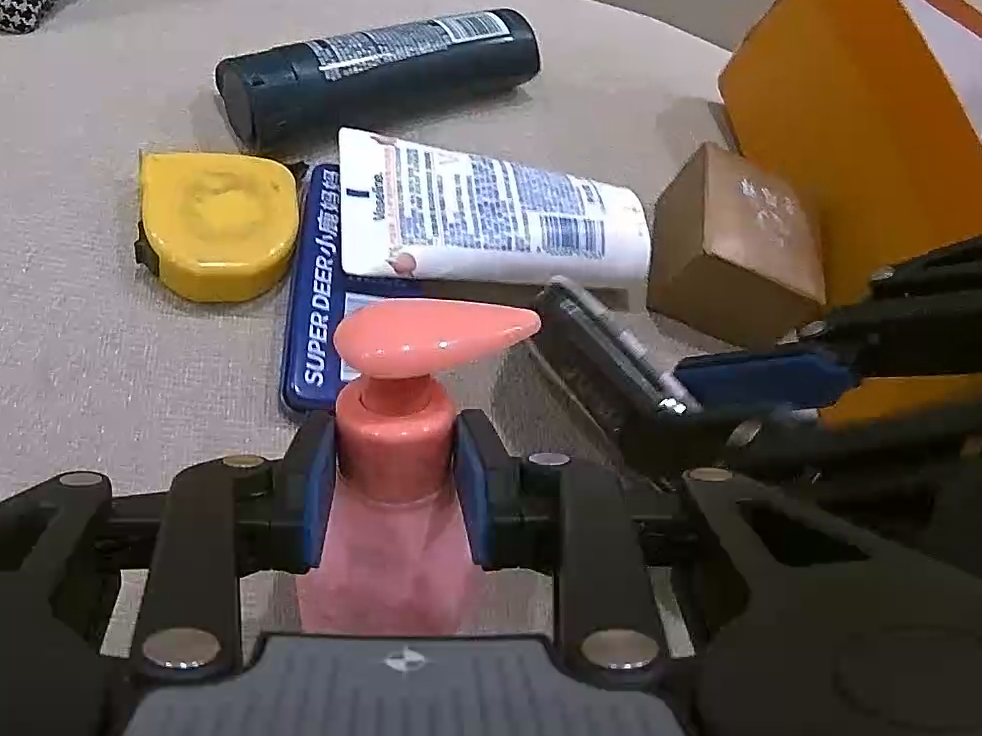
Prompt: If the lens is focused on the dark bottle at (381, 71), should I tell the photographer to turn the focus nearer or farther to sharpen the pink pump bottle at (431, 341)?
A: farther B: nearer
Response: B

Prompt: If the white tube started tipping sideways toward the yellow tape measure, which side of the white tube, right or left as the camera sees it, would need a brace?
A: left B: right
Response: A

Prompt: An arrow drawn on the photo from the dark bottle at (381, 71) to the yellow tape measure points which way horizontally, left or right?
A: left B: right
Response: A

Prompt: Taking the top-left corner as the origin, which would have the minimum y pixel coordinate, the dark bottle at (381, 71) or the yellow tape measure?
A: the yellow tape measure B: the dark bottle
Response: B

